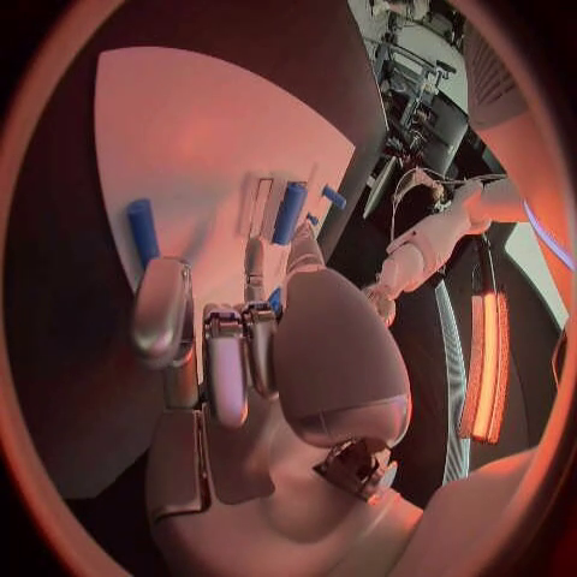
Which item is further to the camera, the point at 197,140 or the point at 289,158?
the point at 289,158

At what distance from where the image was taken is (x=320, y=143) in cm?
18.2

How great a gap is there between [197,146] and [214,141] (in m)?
0.013

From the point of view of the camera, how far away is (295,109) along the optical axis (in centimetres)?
12.0

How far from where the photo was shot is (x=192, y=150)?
0.265 ft

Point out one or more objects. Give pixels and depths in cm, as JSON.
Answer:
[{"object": "cylinder", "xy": [287, 213], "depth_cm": 17.1}, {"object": "board", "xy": [180, 134], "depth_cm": 6.8}]

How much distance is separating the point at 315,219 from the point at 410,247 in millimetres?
238

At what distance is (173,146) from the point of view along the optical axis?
2.73 inches

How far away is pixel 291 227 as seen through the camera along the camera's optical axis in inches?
7.26

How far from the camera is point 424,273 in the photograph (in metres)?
0.288

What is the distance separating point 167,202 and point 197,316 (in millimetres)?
117

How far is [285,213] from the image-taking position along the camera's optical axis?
0.171 meters

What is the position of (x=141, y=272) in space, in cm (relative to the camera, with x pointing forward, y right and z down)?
(9.1, -10.5, -0.9)

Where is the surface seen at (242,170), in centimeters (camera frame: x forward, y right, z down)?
(12.2, -3.6, -8.0)

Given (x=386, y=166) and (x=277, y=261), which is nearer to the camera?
(x=277, y=261)

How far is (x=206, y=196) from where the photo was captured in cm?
10.9

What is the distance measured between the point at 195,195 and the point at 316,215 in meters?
0.257

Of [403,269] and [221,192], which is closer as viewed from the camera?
[221,192]
